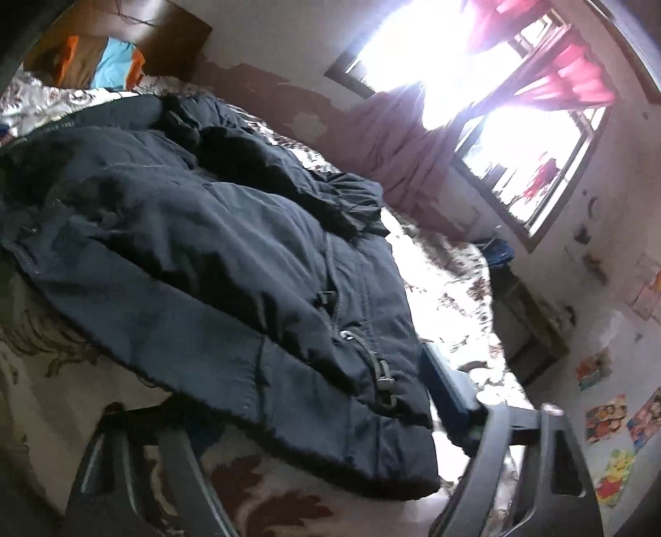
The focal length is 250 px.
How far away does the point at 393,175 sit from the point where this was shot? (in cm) 124.0 cm, roughly.
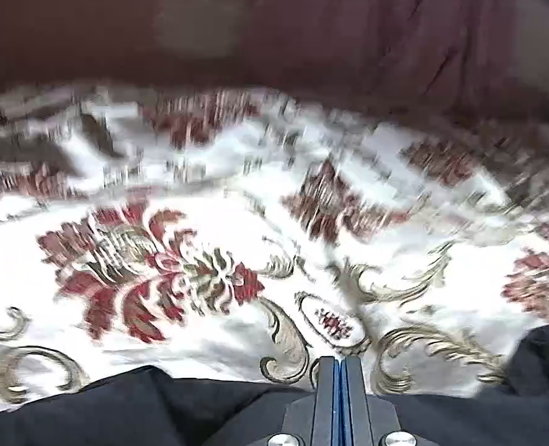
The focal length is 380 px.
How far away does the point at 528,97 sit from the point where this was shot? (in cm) 91.2 cm, roughly.
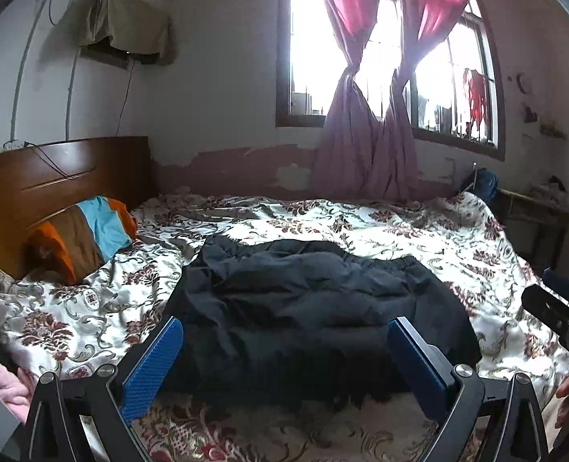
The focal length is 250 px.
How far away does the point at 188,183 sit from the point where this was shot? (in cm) 153.7 cm, roughly.
